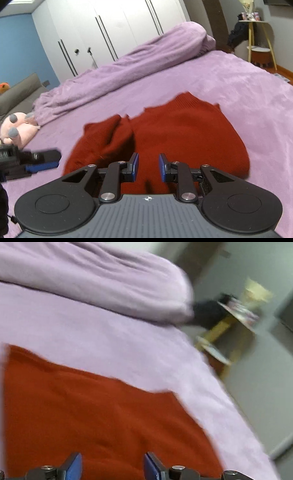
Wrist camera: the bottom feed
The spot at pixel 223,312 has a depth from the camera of 223.6cm.
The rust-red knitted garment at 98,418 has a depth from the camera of 28.9cm.
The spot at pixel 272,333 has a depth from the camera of 199.9cm.
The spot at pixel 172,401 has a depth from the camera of 44.8cm.
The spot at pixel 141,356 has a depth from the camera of 58.3cm.
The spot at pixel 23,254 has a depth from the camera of 56.9cm.
